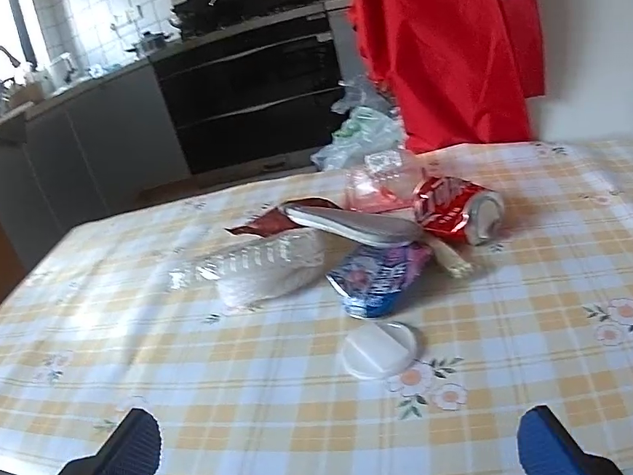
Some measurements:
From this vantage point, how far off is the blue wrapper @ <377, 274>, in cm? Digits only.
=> 45.2
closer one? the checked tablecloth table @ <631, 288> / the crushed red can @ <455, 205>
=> checked tablecloth table
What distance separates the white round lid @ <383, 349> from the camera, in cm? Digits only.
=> 38.6
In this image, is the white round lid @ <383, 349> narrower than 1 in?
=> no
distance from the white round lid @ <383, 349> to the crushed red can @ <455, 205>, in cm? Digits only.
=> 22.1
